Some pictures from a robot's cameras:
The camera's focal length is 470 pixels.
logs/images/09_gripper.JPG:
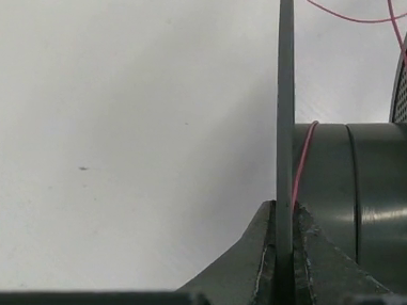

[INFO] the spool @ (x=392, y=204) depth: 15.6 centimeters.
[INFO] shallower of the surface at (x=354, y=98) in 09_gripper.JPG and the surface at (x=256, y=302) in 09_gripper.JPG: The surface at (x=256, y=302) in 09_gripper.JPG.
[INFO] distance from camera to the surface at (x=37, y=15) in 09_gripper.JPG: 39.7 centimeters.
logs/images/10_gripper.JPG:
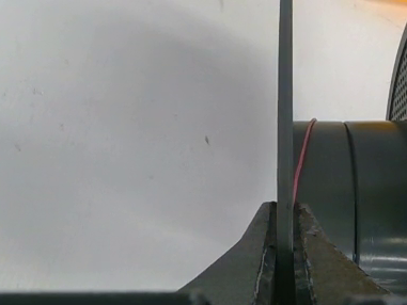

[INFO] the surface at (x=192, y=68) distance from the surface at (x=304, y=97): 9.7 centimeters.
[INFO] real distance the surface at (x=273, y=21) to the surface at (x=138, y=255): 21.7 centimeters.
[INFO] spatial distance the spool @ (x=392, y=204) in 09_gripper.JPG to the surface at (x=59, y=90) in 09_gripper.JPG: 30.3 centimeters.
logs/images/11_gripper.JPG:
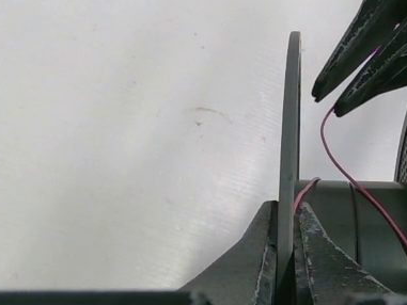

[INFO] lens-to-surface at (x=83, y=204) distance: 38.7 centimeters.
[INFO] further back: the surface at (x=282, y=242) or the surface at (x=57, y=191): The surface at (x=57, y=191).
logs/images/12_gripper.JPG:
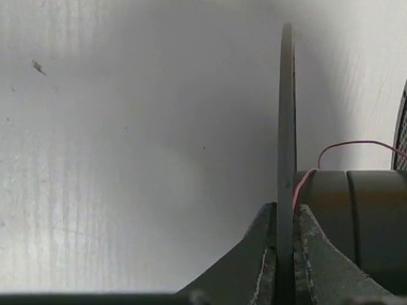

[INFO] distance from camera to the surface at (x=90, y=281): 25.5 centimeters.
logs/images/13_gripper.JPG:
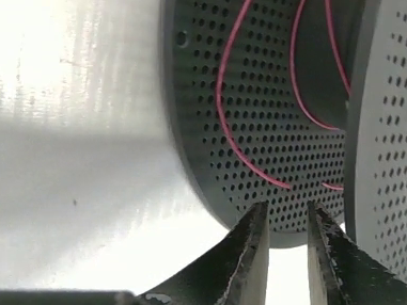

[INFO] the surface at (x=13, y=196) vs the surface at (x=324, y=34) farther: The surface at (x=324, y=34).
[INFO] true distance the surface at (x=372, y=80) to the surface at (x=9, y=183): 8.8 centimeters.
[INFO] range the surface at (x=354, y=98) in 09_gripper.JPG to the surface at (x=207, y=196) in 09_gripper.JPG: 13.8 centimeters.
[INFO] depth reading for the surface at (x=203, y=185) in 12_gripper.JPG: 26.4 centimeters.
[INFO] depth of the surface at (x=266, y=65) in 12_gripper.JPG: 25.8 centimeters.
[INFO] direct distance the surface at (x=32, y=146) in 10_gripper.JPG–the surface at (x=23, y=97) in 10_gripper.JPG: 3.5 centimeters.
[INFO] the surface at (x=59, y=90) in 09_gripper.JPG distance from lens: 39.2 centimeters.
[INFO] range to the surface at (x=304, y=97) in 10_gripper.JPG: 39.0 centimeters.
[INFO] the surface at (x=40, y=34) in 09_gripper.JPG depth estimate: 39.6 centimeters.
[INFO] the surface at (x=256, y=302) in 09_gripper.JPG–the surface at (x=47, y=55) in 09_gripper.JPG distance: 36.1 centimeters.
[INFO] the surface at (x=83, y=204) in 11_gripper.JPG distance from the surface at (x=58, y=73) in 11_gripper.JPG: 12.5 centimeters.
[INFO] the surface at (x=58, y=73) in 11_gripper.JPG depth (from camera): 43.6 centimeters.
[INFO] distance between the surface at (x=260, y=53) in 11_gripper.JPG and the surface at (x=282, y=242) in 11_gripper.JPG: 38.7 centimeters.
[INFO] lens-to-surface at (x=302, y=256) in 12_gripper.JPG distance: 9.6 centimeters.
